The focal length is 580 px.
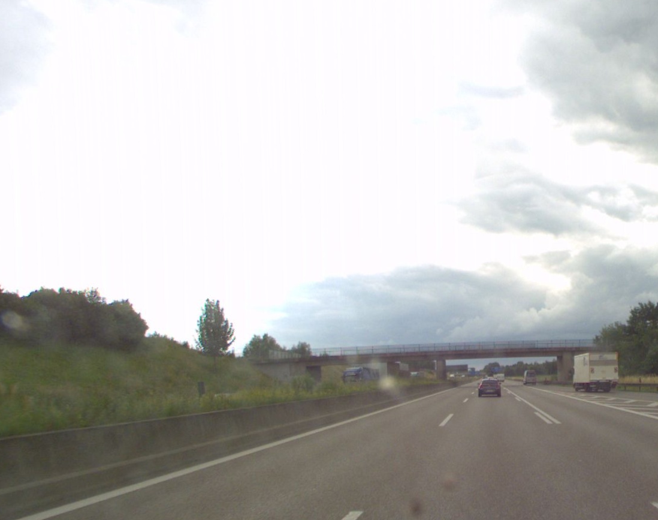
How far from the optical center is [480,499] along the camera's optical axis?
6.63 meters

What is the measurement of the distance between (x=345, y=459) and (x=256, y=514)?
455 cm

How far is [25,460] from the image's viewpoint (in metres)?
8.35

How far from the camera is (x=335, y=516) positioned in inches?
250

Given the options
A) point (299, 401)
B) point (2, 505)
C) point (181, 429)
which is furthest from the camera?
point (299, 401)

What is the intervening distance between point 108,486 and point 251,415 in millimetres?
5763

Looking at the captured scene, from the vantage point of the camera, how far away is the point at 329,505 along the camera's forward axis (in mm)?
6912

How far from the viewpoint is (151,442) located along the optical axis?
10888mm

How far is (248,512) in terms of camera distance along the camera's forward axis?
6.83 metres

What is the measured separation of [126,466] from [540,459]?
685 centimetres

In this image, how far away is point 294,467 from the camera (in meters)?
10.4

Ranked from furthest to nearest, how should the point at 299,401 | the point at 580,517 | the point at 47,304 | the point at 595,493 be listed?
1. the point at 47,304
2. the point at 299,401
3. the point at 595,493
4. the point at 580,517

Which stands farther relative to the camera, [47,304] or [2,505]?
[47,304]

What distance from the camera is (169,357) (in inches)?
3090

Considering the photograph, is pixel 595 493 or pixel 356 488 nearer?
pixel 595 493

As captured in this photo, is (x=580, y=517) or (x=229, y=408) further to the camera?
(x=229, y=408)

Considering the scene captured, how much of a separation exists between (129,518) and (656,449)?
9.08 meters

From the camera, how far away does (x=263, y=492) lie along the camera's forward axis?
8.07 m

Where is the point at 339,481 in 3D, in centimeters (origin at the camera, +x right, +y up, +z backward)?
(16, -330, -872)

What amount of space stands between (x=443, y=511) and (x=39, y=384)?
49.6m

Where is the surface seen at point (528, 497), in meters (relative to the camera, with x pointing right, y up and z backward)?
(2.41, -2.83, -6.45)

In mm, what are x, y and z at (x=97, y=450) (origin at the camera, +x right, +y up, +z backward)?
(-3348, -2881, -9587)

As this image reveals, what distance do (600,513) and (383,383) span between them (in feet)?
110
